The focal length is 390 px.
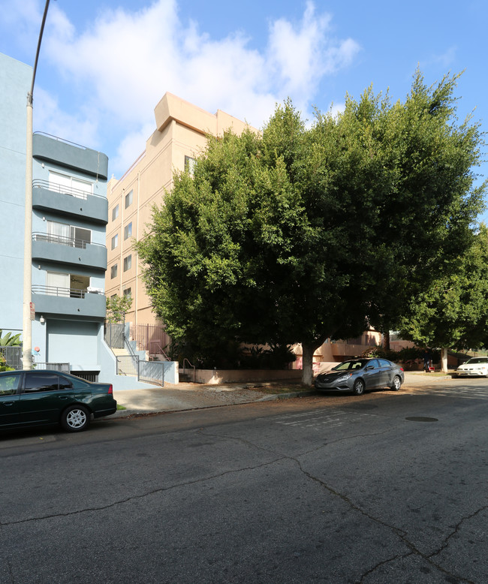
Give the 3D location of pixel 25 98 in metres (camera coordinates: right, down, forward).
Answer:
(-11.47, -10.17, 20.58)

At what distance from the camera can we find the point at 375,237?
536 inches

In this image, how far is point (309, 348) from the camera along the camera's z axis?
1731cm

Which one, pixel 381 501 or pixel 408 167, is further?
pixel 408 167

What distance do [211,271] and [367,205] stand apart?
5358 mm

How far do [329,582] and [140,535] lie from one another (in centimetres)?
172

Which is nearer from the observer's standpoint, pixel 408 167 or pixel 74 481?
pixel 74 481

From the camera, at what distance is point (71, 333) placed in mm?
21703

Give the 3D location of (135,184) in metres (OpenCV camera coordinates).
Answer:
(-8.62, -8.56, 31.09)

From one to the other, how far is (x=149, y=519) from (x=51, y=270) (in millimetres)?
20161

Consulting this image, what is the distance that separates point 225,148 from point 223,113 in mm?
12788

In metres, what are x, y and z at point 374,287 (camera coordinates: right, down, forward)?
(4.73, -0.15, 14.22)

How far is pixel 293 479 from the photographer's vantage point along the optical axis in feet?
16.8

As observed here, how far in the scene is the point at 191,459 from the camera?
6.08 meters

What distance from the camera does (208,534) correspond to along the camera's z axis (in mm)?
3578

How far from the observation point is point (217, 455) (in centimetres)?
630

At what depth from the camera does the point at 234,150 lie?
1526cm

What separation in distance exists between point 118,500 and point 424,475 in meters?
3.94

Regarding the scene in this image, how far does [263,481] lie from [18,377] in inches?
240

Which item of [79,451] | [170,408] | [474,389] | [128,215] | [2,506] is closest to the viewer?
[2,506]

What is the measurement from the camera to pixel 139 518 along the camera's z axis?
3.93m

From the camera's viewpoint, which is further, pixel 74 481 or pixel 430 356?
pixel 430 356

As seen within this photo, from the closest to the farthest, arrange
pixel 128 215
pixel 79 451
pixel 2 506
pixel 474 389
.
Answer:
pixel 2 506, pixel 79 451, pixel 474 389, pixel 128 215
